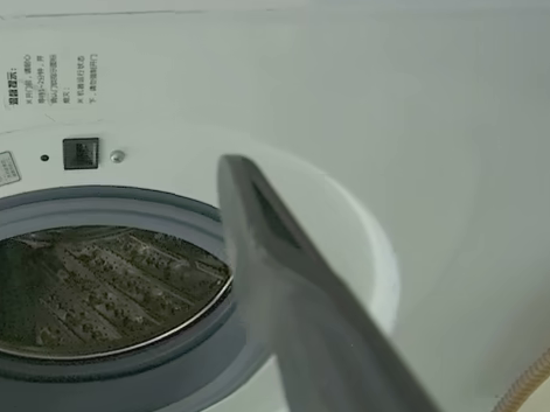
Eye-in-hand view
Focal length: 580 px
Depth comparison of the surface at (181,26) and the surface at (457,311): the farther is the surface at (457,311).
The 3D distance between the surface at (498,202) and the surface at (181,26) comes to 27 centimetres.
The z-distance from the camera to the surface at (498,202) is 45 centimetres.
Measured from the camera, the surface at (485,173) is 42 centimetres away.
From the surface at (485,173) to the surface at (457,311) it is 15 centimetres.
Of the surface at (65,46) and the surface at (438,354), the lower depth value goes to the surface at (65,46).
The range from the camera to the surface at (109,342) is 64 centimetres.
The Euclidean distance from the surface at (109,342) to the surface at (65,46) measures 46 centimetres.
